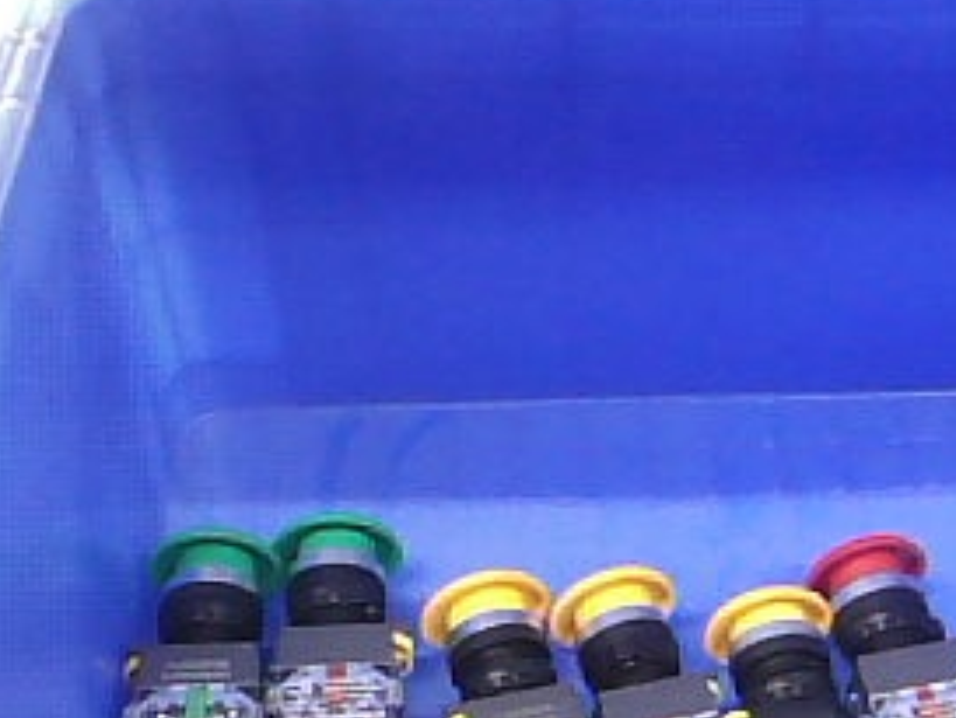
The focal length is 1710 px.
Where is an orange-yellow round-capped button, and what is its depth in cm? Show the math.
Location: (495, 590)
Edges: (422, 617), (544, 588)
Size in the image = sqrt((544 - 422)**2 + (617 - 588)**2) = 125 px
True size ~ 3.6 cm
Depth = focal length * true size / size in the image = 1710 * 3.6 / 125 = 49.2 cm
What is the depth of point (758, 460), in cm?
57.1
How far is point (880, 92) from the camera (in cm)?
50.3
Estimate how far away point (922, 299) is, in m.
0.563
